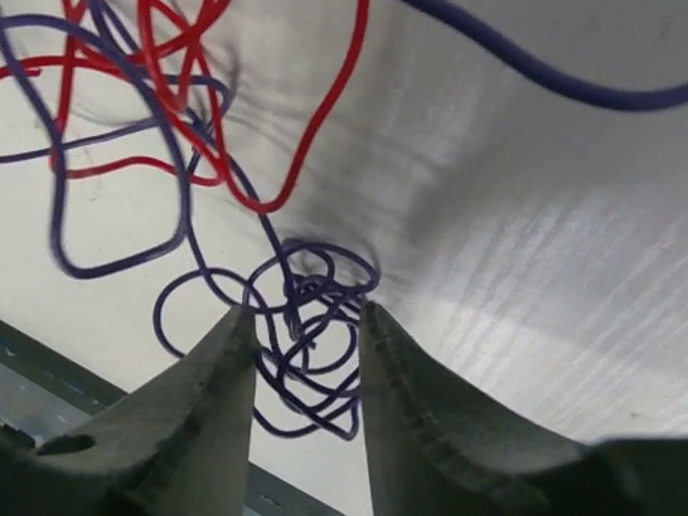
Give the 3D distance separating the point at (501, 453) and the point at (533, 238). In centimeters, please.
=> 6.8 cm
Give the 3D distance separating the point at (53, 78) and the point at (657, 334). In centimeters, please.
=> 15.1 cm
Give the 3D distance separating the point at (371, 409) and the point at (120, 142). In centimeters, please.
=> 10.3 cm
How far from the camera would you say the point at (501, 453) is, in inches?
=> 2.6 in
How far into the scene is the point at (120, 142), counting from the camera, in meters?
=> 0.167 m
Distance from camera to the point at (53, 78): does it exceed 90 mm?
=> yes
